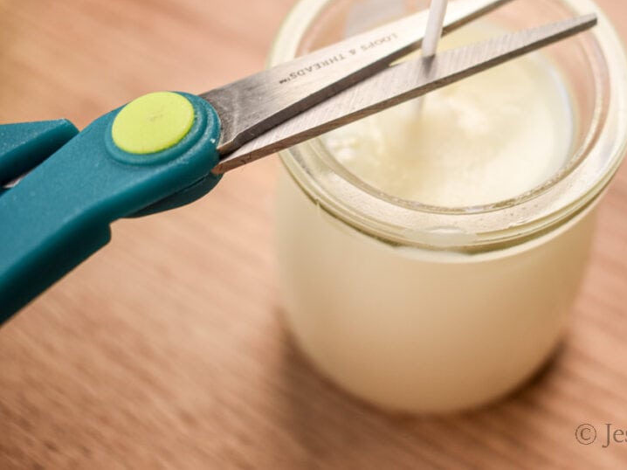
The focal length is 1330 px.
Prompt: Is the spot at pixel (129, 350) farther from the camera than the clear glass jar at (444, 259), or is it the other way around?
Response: the spot at pixel (129, 350)

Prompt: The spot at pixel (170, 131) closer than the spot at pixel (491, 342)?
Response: yes

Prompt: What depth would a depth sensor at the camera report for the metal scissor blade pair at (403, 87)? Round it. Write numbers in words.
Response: twenty-four centimetres

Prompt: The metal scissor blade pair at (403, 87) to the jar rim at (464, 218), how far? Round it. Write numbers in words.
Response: three centimetres

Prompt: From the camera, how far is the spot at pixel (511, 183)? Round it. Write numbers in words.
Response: twenty-six centimetres

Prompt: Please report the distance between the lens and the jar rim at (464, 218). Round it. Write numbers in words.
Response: twenty-four centimetres

